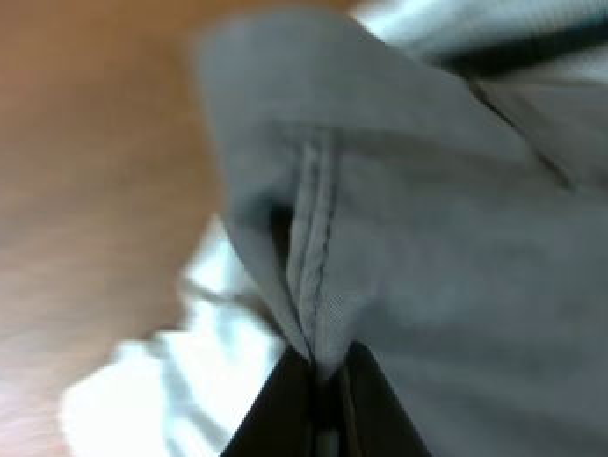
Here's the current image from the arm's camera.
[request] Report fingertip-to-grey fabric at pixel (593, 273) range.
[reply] Looks like 18.9 cm.
